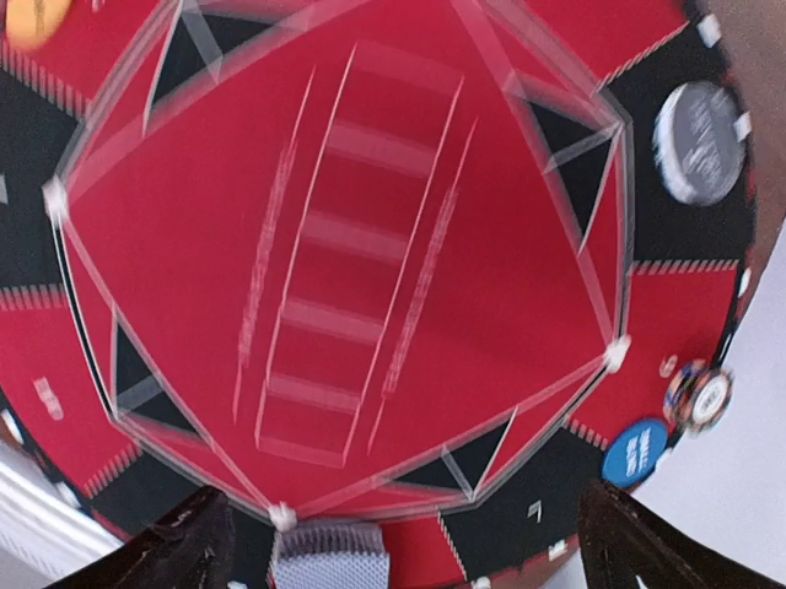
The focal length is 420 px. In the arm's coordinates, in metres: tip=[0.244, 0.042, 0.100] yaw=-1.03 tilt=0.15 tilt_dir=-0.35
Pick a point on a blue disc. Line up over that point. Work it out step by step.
Blue disc: pixel (634, 453)
Spot straight below the gripper: (376, 351)
Error right in the image ≈ 0.153 m
Error up in the image ≈ -0.085 m
Image right, in the arm's axes = (cos(yaw), sin(yaw)) = (cos(-1.03), sin(-1.03)) = (0.515, -0.857)
Image up, in the arm's axes = (-sin(yaw), cos(yaw)) = (0.857, 0.515)
Move = error right × image right + error up × image up = 0.153 × (0.515, -0.857) + (-0.085) × (0.857, 0.515) = (0.006, -0.175) m
Goal = tip + move = (0.244, 0.042) + (0.006, -0.175) = (0.250, -0.133) m
Length of the move = √(0.006² + (-0.175)²) = 0.175 m
Lined up before moving (within 0.02 m)? 0.175 ≥ 0.02, so no
